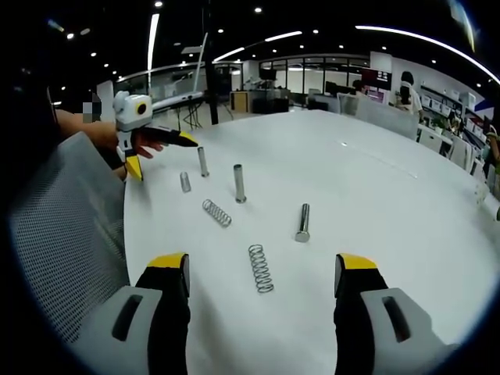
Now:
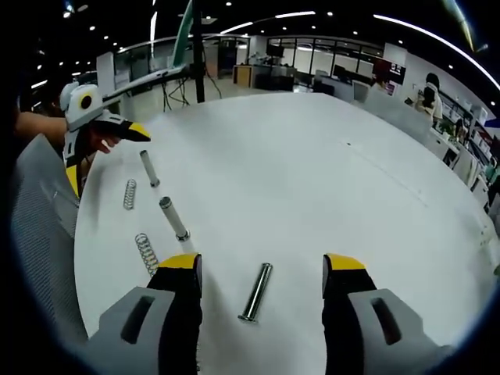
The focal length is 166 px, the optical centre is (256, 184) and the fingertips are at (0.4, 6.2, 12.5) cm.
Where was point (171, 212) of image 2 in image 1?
[240, 175]
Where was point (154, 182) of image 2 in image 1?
[204, 173]
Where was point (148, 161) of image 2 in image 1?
[203, 155]
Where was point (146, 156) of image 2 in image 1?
[202, 151]
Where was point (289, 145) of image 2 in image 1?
[299, 149]
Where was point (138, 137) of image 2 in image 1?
[187, 143]
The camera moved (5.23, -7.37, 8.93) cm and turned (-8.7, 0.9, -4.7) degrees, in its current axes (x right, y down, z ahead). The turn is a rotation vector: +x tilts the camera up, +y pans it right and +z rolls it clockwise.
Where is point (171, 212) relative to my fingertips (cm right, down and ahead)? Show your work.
Same point in image 1: (240, 175)
Lens distortion: too large to triangulate
Depth by eye ≈ 13.2 cm
Right of the camera ≈ -7.5 cm
Down from the camera ≈ 2.5 cm
From the fingertips = (right, down, depth) - fingertips = (-7.5, 2.5, 13.2) - (0.4, 6.2, 12.5) = (-7.9, -3.7, 0.7) cm
Between the fingers? no
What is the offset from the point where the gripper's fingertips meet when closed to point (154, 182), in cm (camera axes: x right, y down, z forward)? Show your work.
Same point in image 1: (204, 173)
Lens distortion: too large to triangulate
Depth by eye ≈ 21.6 cm
Right of the camera ≈ -15.4 cm
Down from the camera ≈ -0.3 cm
From the fingertips = (right, down, depth) - fingertips = (-15.4, -0.3, 21.6) - (0.4, 6.2, 12.5) = (-15.8, -6.5, 9.1) cm
Between the fingers? no
